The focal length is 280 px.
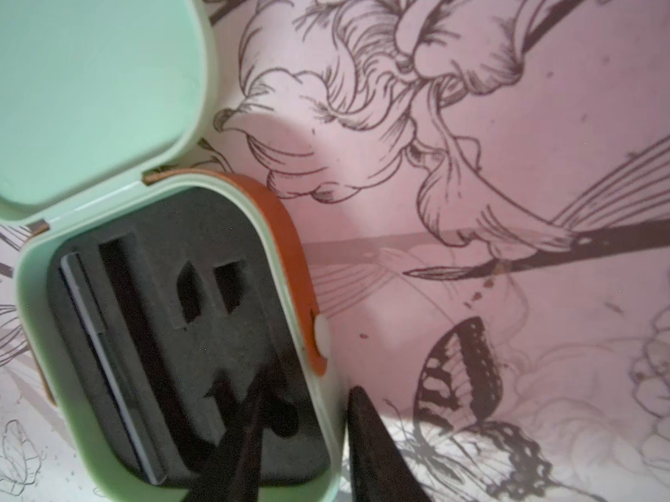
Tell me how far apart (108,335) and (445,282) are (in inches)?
4.60

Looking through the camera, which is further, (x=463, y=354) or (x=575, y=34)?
(x=463, y=354)

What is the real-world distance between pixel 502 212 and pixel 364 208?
0.120 ft

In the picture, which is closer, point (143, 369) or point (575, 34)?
point (575, 34)

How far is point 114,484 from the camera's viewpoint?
104mm

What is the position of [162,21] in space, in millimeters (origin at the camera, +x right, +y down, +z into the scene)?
(-49, -60, 73)

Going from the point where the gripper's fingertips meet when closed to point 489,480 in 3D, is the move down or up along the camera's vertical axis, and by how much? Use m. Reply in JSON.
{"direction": "down", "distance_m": 0.021}

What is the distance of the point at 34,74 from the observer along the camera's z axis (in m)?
0.077

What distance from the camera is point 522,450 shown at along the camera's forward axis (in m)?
0.095

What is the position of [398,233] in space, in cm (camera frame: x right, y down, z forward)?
(1.8, -0.5, 8.7)

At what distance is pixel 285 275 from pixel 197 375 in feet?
0.175

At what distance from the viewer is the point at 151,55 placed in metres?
0.075

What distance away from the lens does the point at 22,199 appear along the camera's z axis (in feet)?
0.278

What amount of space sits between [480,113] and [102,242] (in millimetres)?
119

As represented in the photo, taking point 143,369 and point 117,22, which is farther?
point 143,369

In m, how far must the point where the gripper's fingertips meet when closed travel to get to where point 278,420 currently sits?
0.010

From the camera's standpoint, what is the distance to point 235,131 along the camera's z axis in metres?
0.087

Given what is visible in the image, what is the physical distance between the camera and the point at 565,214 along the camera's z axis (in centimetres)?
8.0

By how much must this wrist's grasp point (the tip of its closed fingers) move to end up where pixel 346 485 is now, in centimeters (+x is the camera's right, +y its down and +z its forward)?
(1.3, 3.3, 1.3)

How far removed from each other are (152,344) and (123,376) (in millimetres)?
17

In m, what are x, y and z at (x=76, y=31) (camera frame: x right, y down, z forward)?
(-0.077, -0.061, 0.074)

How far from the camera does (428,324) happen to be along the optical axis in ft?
0.300

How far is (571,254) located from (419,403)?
0.060 meters

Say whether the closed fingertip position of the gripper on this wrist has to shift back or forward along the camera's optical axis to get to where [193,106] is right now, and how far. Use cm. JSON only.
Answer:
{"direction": "back", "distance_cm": 1.7}

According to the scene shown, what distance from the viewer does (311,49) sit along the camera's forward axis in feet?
0.261
